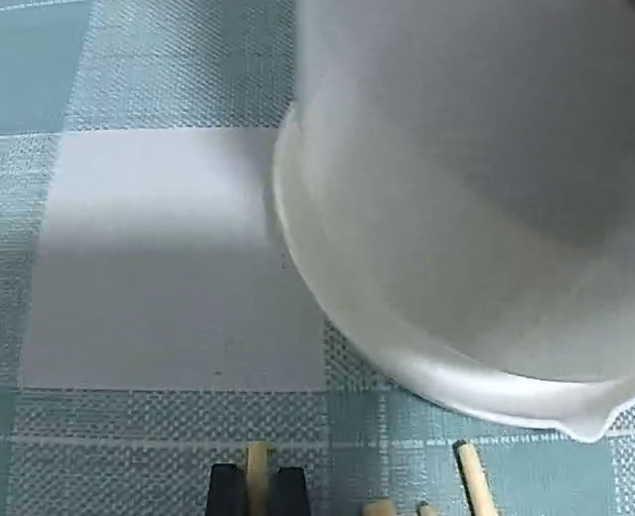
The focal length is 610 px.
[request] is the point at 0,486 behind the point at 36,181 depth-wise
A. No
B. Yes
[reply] A.
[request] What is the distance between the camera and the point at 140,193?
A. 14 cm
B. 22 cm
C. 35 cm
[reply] A.
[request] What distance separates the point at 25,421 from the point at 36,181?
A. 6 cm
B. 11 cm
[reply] A.
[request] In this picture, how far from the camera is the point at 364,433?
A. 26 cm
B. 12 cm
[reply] B.
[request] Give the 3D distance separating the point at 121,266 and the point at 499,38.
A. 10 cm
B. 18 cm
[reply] A.
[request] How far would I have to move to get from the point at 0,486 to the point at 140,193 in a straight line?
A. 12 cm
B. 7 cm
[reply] B.
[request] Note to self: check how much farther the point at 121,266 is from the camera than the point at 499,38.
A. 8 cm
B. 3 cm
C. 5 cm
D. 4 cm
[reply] A.
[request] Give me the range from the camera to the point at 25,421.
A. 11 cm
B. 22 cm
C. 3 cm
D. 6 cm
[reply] A.
